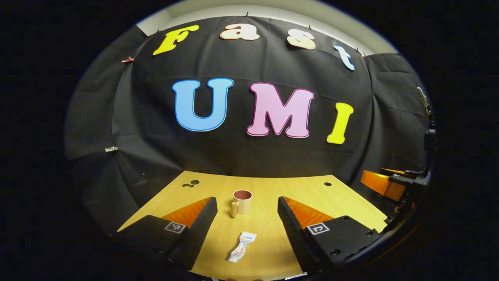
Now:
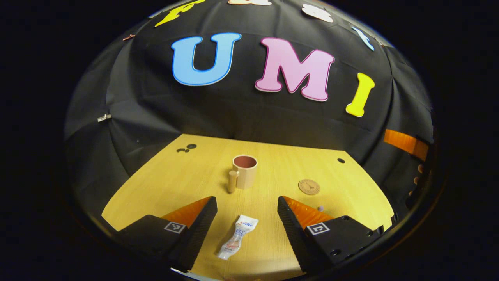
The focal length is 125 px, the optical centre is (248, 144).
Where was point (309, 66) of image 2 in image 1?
[291, 108]
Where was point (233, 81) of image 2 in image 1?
[228, 127]
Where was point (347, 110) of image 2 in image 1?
[328, 140]
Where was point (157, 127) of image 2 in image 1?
[161, 163]
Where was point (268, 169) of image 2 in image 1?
[263, 199]
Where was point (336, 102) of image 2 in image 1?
[317, 135]
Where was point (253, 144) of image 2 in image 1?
[248, 180]
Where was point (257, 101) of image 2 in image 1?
[249, 144]
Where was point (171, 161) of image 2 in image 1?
[179, 194]
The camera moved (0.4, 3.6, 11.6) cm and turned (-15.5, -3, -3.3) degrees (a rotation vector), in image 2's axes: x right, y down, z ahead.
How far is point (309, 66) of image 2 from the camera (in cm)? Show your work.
Match in image 1: (291, 108)
Lens distortion: too large to triangulate
Depth ~ 39.5 cm
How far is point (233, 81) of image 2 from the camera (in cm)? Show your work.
Match in image 1: (228, 127)
Lens distortion: too large to triangulate
Depth ~ 46.4 cm
